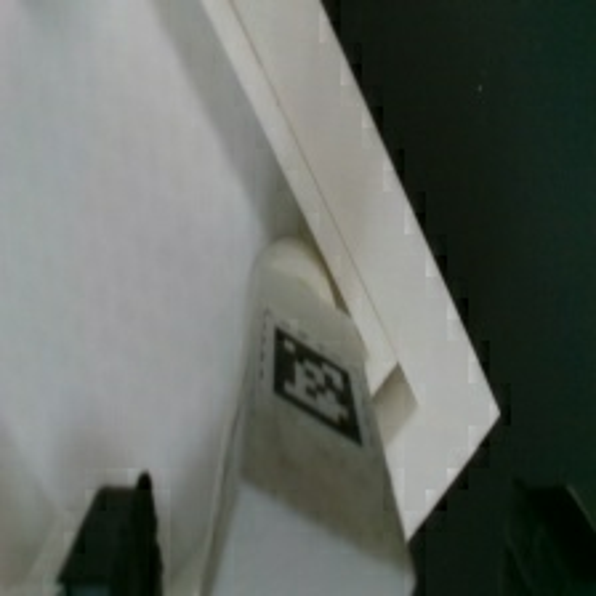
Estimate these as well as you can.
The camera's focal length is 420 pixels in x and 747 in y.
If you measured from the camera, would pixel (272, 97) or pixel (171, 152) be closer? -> Pixel (272, 97) is closest.
